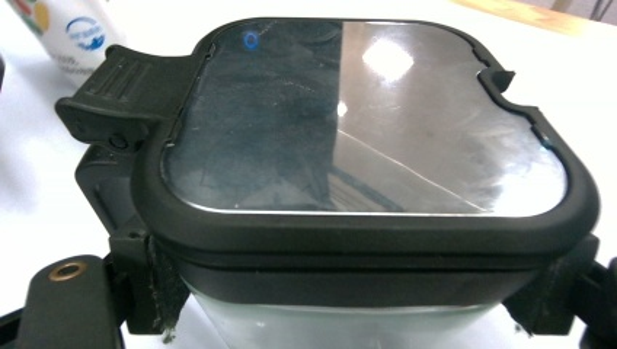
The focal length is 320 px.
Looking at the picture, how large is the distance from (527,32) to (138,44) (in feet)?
1.016

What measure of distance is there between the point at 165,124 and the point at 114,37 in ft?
0.531

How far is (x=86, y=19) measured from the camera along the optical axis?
0.176 meters

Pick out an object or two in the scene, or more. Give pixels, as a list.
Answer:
- black latched lid (364, 124)

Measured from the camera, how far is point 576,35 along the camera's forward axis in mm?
278

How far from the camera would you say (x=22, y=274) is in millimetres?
139

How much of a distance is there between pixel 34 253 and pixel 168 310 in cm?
11.4

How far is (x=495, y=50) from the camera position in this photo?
23.4cm

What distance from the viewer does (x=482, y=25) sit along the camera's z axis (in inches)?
10.11

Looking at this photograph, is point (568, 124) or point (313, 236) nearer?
point (313, 236)

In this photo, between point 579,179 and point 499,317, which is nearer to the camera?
point 579,179

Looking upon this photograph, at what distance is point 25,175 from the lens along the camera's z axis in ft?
0.569

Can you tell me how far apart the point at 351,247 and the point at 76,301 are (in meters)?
0.051

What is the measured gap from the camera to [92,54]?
188 millimetres

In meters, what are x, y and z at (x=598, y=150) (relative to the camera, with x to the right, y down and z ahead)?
(0.160, -0.013, 0.173)

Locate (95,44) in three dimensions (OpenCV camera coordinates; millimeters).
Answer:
(-125, -76, 184)

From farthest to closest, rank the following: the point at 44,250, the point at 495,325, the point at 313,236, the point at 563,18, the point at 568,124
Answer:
1. the point at 563,18
2. the point at 568,124
3. the point at 44,250
4. the point at 495,325
5. the point at 313,236

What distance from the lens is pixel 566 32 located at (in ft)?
0.922
